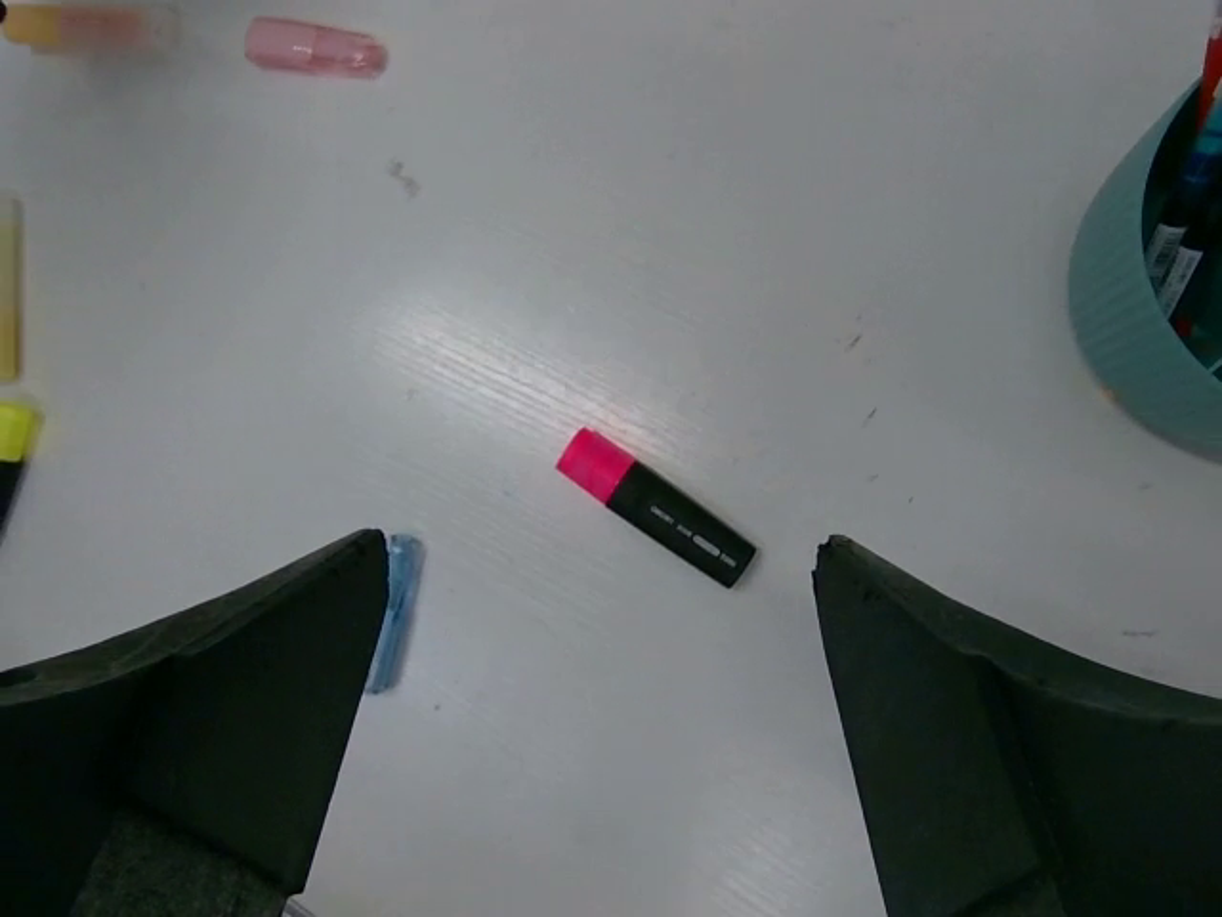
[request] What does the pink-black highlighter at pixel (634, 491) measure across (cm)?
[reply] 2.6 cm
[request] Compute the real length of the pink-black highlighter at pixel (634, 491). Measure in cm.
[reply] 10.4 cm
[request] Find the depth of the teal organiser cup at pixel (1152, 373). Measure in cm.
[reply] 27.2 cm
